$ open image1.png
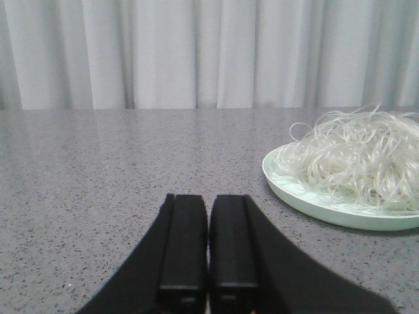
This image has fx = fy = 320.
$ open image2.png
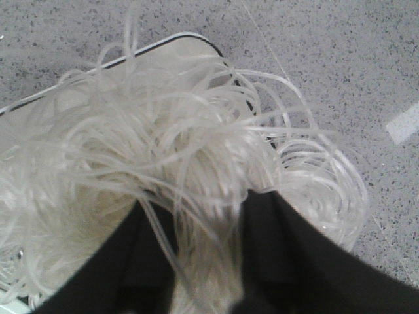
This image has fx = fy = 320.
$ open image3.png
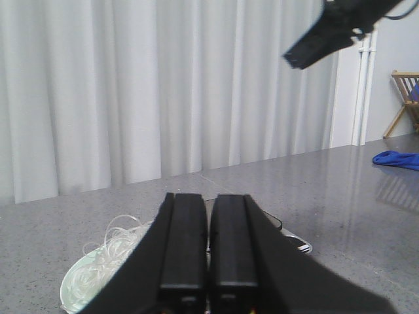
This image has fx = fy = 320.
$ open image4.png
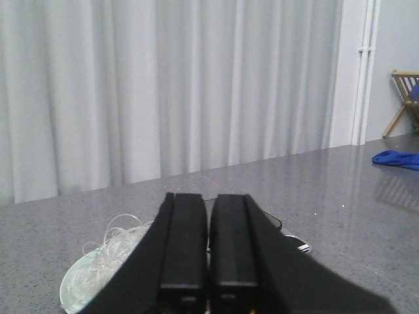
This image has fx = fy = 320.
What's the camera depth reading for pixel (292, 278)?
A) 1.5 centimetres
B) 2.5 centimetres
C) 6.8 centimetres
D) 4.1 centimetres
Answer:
C
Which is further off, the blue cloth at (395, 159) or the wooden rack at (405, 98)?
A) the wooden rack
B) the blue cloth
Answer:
A
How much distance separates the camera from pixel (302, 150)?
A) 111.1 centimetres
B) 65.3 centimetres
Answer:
A
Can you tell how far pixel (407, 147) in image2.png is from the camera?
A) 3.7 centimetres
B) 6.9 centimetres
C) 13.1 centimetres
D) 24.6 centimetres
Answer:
D
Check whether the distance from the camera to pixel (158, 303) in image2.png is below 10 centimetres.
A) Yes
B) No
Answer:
A
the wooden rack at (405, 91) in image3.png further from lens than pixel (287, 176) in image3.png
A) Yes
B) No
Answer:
A
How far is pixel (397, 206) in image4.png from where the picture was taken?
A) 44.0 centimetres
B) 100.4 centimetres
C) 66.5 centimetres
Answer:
C
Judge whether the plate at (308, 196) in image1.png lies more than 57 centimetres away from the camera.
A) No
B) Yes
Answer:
A
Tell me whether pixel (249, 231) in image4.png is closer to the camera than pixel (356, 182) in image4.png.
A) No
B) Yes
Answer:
B
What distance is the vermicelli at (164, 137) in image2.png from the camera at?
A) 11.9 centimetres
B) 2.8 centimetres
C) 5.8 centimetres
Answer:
A
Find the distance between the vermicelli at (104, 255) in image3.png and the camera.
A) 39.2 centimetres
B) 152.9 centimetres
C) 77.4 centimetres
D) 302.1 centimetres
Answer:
A
